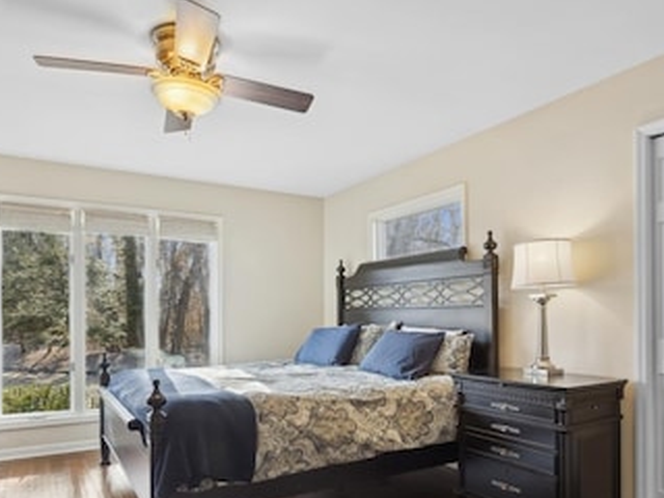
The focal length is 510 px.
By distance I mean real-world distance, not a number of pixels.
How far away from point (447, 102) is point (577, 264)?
4.38ft

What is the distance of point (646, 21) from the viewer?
262 cm

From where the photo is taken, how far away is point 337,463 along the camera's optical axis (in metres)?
2.75

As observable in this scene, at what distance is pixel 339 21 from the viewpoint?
261cm

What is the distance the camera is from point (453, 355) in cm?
356

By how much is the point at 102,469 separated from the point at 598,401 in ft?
11.7

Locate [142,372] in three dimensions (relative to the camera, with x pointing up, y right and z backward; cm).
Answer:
(-93, -140, -370)

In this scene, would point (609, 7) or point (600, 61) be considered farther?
point (600, 61)

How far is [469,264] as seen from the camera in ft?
12.7

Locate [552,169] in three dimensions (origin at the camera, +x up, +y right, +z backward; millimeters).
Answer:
(485, 1437, -3431)

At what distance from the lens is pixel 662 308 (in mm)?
2768

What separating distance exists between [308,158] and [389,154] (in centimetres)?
71

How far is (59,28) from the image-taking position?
263 centimetres

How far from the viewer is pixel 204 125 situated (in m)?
3.90

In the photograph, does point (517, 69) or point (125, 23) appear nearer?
point (125, 23)

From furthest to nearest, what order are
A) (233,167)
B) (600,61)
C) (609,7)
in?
(233,167) > (600,61) > (609,7)

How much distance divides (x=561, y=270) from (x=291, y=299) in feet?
10.8

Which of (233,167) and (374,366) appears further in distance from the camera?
(233,167)

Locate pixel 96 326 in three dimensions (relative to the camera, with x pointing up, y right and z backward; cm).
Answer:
(-75, -218, -471)

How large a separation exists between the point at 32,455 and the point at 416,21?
4.40 metres

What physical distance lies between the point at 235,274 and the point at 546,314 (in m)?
3.21

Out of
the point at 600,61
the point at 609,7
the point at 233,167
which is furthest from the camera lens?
the point at 233,167

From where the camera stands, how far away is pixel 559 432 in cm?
254
